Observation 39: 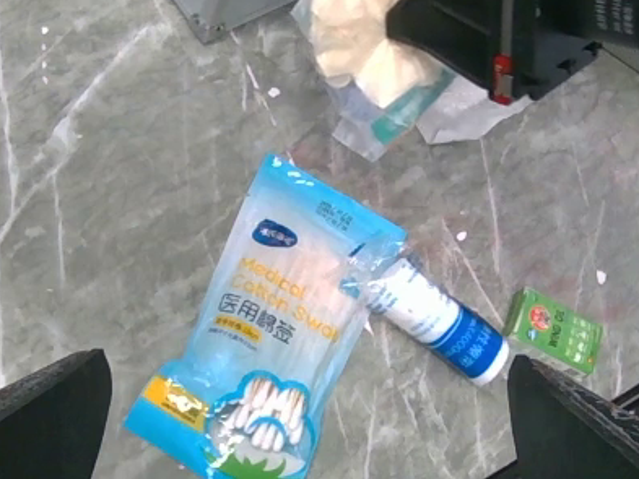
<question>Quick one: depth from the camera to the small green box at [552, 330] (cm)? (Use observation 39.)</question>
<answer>The camera sees the small green box at [552, 330] at a depth of 41.1 centimetres.</answer>
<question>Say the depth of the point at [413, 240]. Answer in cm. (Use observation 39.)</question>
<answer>The point at [413, 240] appears at a camera distance of 42.1 centimetres.</answer>
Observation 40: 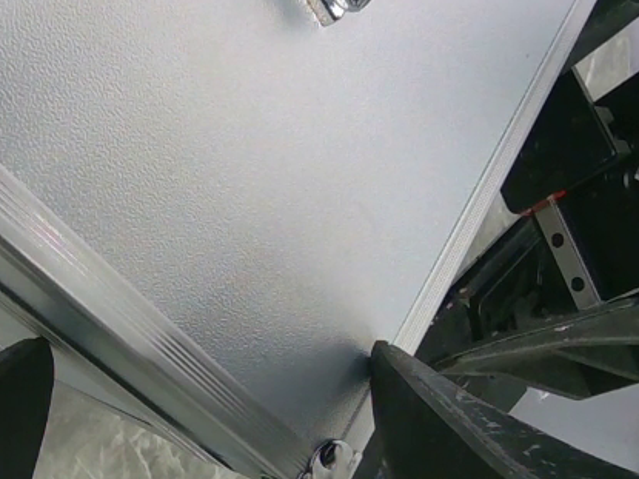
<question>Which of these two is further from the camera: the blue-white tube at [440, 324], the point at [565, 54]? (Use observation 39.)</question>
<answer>In terms of distance to the camera, between the blue-white tube at [440, 324] and the point at [565, 54] the larger belongs to the blue-white tube at [440, 324].</answer>
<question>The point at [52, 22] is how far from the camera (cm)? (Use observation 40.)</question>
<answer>The point at [52, 22] sits 9.3 centimetres from the camera.</answer>
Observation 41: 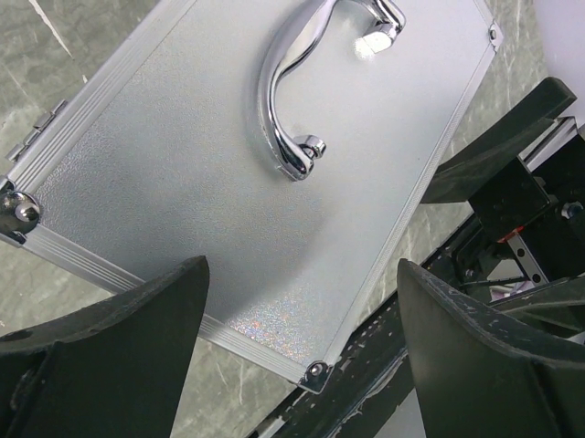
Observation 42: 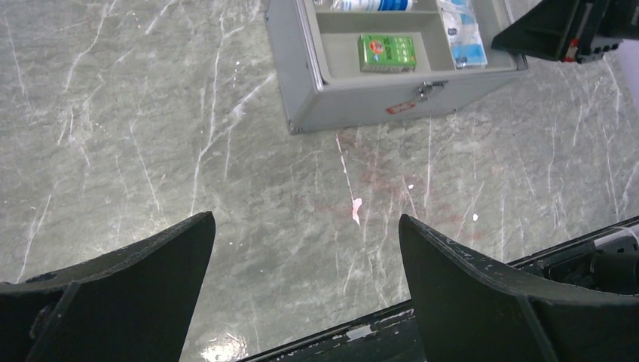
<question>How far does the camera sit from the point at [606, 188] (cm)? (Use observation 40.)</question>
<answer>The image puts the point at [606, 188] at a depth of 27.7 centimetres.</answer>
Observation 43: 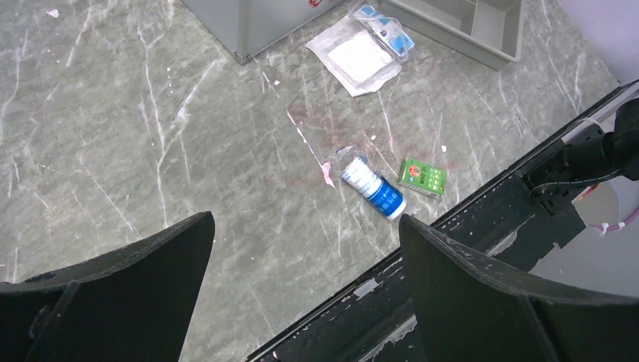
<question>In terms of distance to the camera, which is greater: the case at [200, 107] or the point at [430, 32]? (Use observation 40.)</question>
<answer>Seen from the camera, of the case at [200, 107] and the point at [430, 32] the further one is the point at [430, 32].</answer>
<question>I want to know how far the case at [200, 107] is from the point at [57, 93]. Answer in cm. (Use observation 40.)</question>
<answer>The actual distance between the case at [200, 107] and the point at [57, 93] is close to 2.7 centimetres.</answer>
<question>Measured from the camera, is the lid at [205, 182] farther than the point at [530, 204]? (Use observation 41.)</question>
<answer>no</answer>
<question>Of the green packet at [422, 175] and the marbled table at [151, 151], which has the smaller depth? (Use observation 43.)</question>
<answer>Between the green packet at [422, 175] and the marbled table at [151, 151], the one that comes first in depth is the marbled table.</answer>
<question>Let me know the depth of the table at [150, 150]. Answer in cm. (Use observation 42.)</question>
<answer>The camera is separated from the table at [150, 150] by 33.9 centimetres.</answer>
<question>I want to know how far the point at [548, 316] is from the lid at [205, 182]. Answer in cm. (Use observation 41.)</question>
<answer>From the point at [548, 316] to the lid at [205, 182] it is 19.6 centimetres.</answer>
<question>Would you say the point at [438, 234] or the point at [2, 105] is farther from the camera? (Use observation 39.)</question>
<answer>Comparing the point at [438, 234] with the point at [2, 105], the object at greater depth is the point at [438, 234].</answer>
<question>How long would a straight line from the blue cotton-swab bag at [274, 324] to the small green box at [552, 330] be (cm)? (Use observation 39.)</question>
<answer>As the crow flies, the blue cotton-swab bag at [274, 324] to the small green box at [552, 330] is 17.0 centimetres.</answer>
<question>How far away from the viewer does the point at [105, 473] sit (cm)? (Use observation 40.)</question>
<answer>Relative to the camera, the point at [105, 473] sits at a depth of 28.0 centimetres.</answer>
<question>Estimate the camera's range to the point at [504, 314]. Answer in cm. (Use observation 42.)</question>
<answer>From the lens, the point at [504, 314] is about 6.5 centimetres away.</answer>
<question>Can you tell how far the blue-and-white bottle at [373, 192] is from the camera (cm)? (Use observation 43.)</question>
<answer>The depth of the blue-and-white bottle at [373, 192] is 37.6 centimetres.</answer>
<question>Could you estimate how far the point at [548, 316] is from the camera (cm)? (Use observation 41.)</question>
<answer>The point at [548, 316] is at a depth of 20.8 centimetres.</answer>
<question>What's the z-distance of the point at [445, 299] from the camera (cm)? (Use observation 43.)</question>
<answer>The point at [445, 299] lies at roughly 9.6 centimetres from the camera.</answer>
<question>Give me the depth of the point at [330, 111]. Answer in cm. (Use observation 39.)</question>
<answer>In camera coordinates, the point at [330, 111] has a depth of 43.0 centimetres.</answer>
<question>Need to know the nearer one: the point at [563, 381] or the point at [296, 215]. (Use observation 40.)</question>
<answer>The point at [563, 381] and the point at [296, 215] differ in depth, and the closer of them is the point at [296, 215].</answer>
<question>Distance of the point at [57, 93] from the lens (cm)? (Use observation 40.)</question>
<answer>Relative to the camera, the point at [57, 93] sits at a depth of 9.4 centimetres.</answer>
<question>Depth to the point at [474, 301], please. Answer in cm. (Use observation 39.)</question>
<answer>The image puts the point at [474, 301] at a depth of 42.2 centimetres.</answer>
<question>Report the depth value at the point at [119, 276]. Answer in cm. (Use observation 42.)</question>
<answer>The z-distance from the camera to the point at [119, 276] is 8.0 centimetres.</answer>
